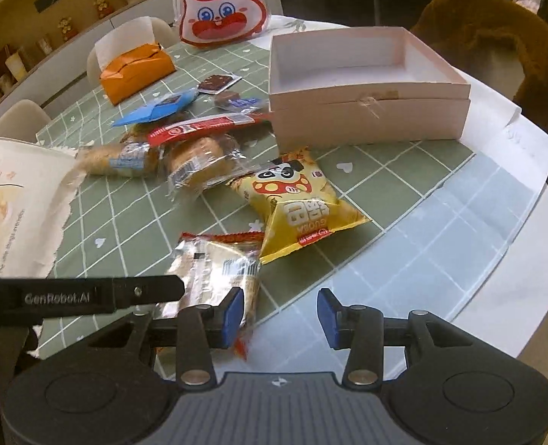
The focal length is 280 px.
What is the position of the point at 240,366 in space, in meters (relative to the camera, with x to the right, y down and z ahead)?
(-0.023, 0.097, 0.173)

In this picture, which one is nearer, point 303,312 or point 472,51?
point 303,312

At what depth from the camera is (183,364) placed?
0.060 meters

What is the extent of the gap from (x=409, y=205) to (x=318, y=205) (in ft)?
0.281

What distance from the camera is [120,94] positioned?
0.479 metres

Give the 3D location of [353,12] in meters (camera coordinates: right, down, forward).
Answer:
(0.650, -1.758, 1.815)

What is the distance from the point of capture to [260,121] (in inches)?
11.86

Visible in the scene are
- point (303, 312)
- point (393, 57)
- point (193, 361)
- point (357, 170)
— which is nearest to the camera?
point (193, 361)

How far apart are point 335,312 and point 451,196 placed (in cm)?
18.5

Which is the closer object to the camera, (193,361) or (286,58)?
(193,361)

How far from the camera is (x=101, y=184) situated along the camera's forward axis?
13.03 inches

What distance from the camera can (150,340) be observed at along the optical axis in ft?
0.256

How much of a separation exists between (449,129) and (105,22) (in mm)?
1420

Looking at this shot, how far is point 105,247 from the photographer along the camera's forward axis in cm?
26.1

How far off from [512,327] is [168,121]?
424 millimetres

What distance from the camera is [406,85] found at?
209 millimetres

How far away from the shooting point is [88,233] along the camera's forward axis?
0.923 feet

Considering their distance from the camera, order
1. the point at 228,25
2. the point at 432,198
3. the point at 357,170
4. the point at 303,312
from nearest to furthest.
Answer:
1. the point at 303,312
2. the point at 432,198
3. the point at 357,170
4. the point at 228,25

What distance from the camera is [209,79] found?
423 mm

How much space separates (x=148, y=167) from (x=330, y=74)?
27.8cm

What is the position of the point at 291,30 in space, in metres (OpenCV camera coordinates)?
(0.037, -0.423, 0.521)

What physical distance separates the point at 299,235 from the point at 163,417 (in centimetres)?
15.8
